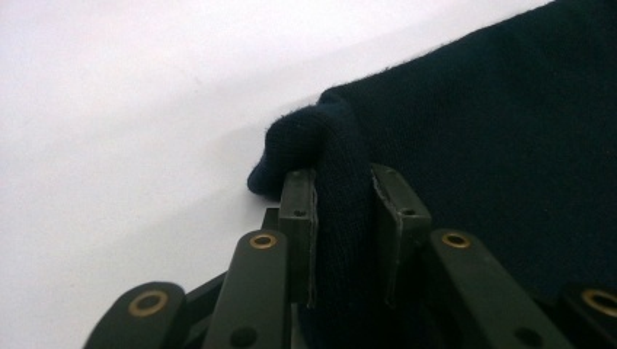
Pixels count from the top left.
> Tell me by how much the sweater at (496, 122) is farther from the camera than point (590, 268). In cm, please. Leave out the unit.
3.4
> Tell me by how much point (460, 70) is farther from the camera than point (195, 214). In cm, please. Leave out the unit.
3.2
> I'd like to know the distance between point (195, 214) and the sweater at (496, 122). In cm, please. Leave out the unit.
12.7
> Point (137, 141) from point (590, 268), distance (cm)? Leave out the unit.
16.2
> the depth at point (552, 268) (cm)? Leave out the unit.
9.8
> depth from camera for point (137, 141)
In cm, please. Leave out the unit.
11.9
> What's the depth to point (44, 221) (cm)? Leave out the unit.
10.0
